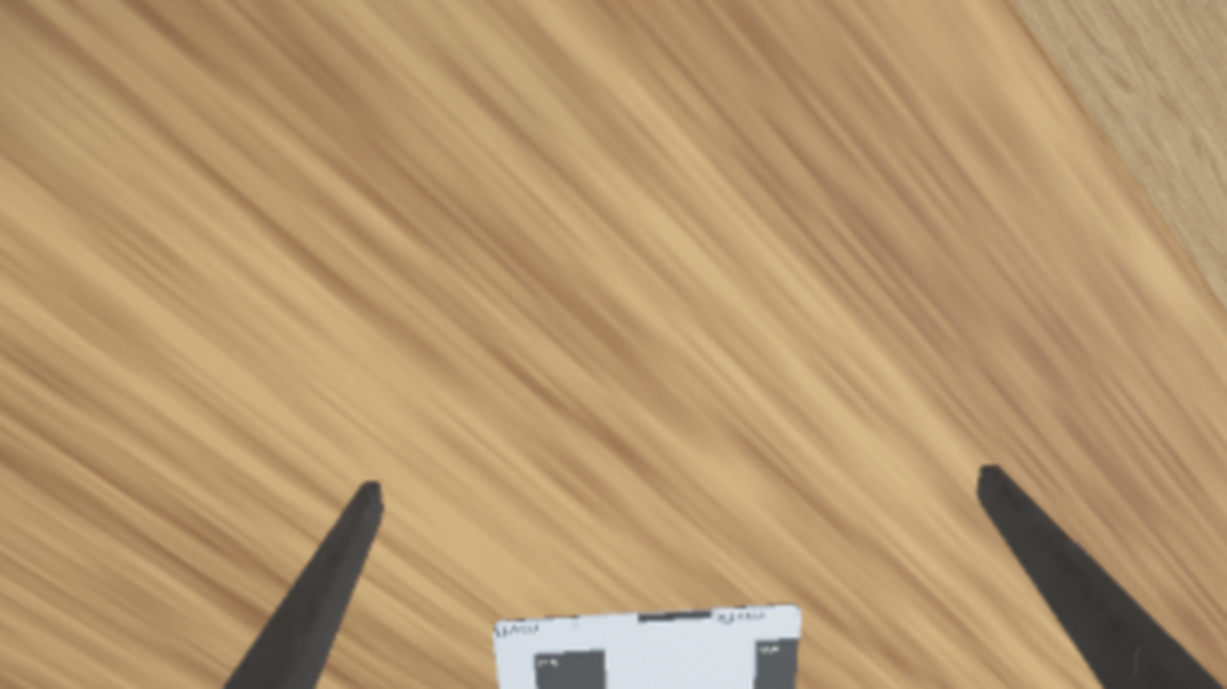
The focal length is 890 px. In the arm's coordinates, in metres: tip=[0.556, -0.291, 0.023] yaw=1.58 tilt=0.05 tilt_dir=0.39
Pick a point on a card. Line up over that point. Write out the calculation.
Card: pixel (648, 680)
Where the gripper would land: (650, 291)
Error right in the image ≈ -0.001 m
Error up in the image ≈ -0.122 m
Image right, in the arm's axes = (cos(yaw), sin(yaw)) = (cos(1.58), sin(1.58)) = (-0.009, 1.000)
Image up, in the arm's axes = (-sin(yaw), cos(yaw)) = (-1.000, -0.009)
Move = error right × image right + error up × image up = -0.001 × (-0.009, 1.000) + (-0.122) × (-1.000, -0.009) = (0.122, 0.000) m
New position = tip + move = (0.556, -0.291) + (0.122, 0.000) = (0.678, -0.291) m
Distance to move = √(0.122² + 0.000²) = 0.122 m
Already lined up (within 0.02 m)? 0.122 ≥ 0.02, so no
